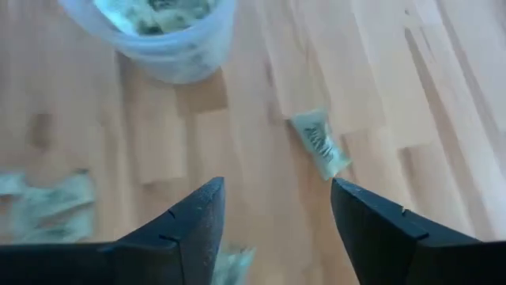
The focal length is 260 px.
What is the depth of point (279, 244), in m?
0.20
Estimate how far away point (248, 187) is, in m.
0.20
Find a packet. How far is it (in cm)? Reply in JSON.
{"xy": [310, 123], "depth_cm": 22.0}
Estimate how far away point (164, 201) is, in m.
0.20
